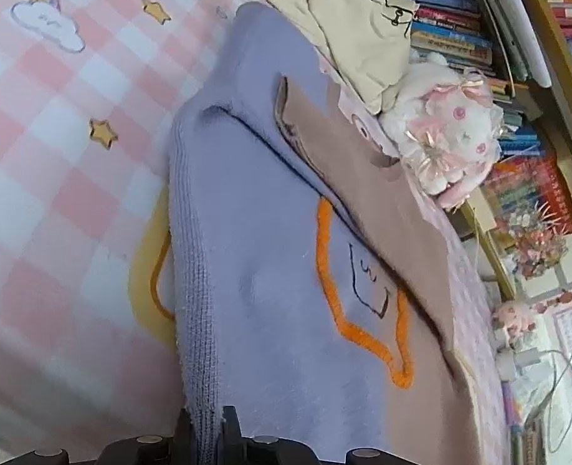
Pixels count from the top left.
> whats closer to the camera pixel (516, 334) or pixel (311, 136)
Pixel (311, 136).
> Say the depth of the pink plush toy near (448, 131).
Approximately 0.632m.
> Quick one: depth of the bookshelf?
Approximately 0.599m.
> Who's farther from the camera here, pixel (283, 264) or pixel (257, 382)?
Pixel (283, 264).
